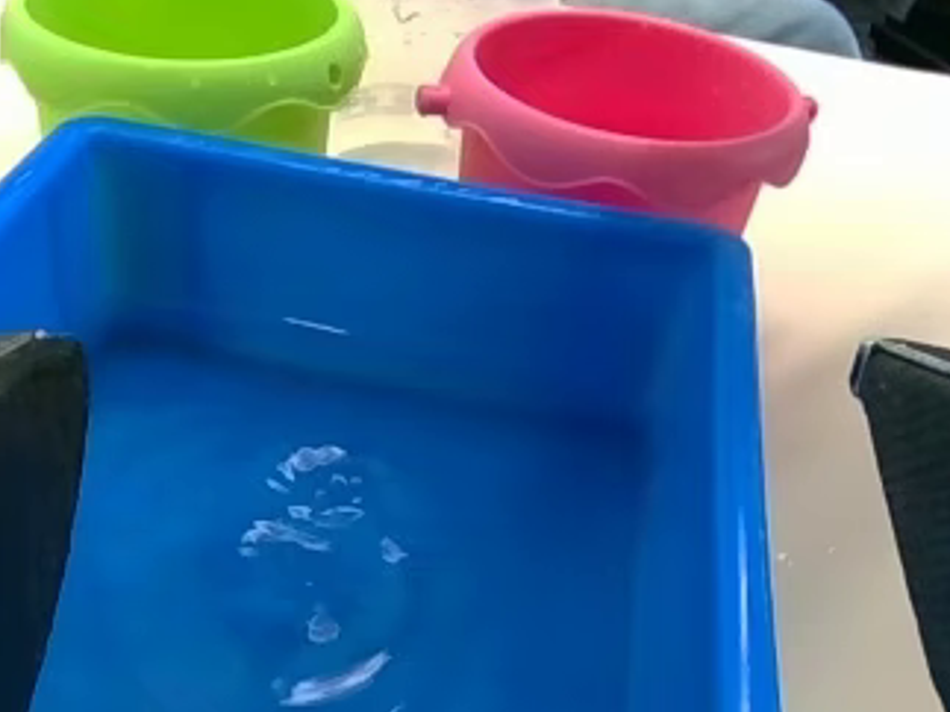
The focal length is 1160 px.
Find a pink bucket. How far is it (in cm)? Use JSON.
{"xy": [577, 80], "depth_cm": 40.7}
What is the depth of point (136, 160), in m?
0.323
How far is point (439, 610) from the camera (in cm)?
27.7
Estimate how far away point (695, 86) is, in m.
0.400
